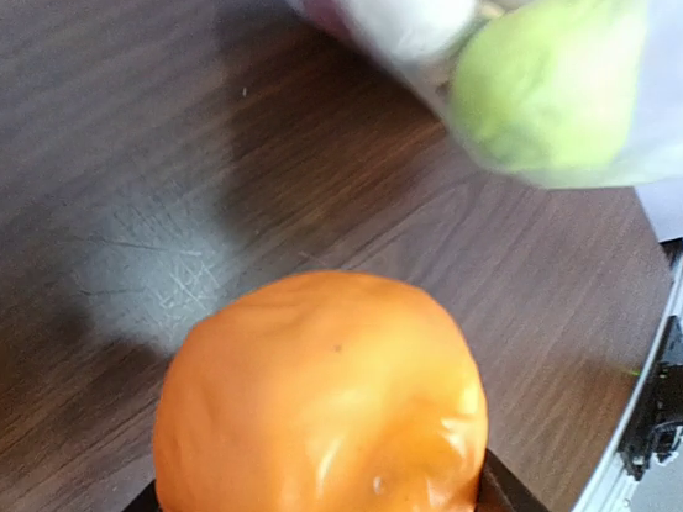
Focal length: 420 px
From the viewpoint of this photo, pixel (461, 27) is 12.3 centimeters away.
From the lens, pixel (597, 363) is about 30.9 centimeters away.
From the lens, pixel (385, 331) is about 7.3 centimeters away.
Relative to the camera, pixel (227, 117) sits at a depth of 21.0 centimeters.
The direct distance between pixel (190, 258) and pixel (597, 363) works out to 33.2 centimeters.
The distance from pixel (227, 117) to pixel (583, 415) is 34.6 centimeters.
